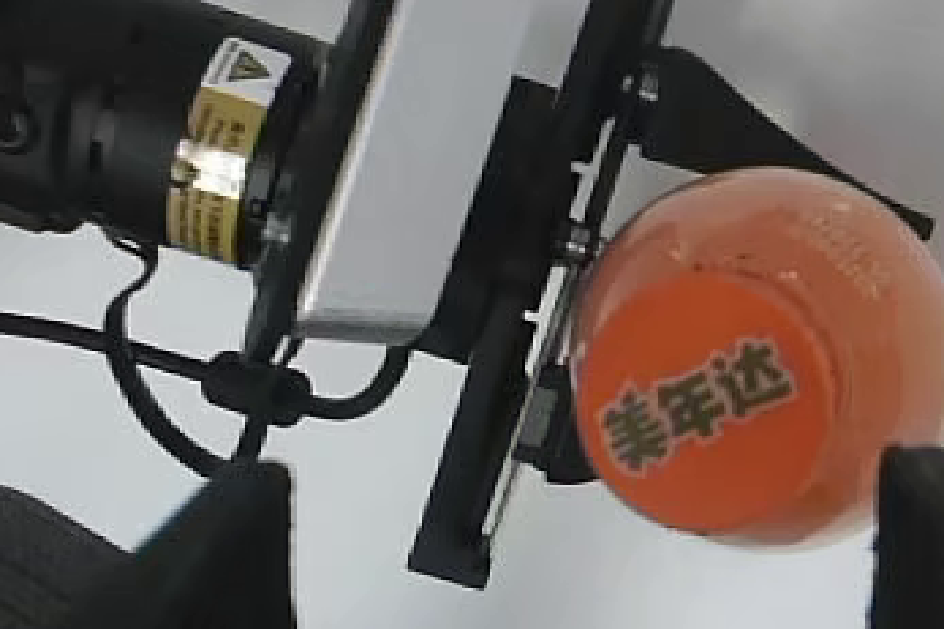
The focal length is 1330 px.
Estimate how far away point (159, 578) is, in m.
0.093
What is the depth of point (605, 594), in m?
0.405
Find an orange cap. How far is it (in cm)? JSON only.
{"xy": [705, 382], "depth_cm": 15.2}
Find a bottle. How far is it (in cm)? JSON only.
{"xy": [765, 339], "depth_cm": 15.0}
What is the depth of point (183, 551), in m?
0.097
